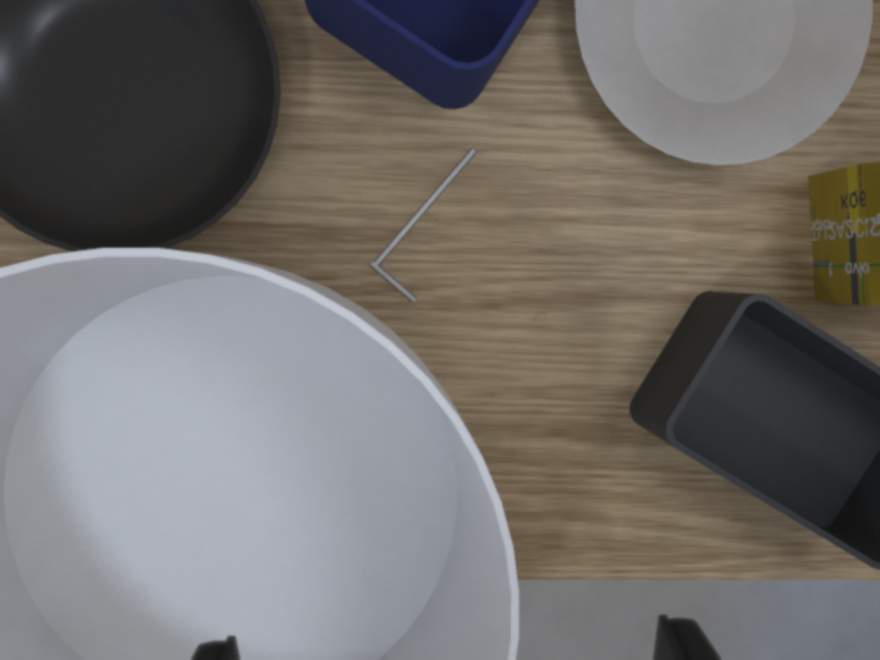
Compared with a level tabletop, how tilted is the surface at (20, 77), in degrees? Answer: 22
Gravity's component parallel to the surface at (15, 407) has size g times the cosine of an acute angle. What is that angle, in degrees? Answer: 7
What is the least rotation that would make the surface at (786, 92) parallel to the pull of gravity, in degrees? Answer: 65
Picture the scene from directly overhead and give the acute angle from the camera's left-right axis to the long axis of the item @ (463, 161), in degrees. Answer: 49
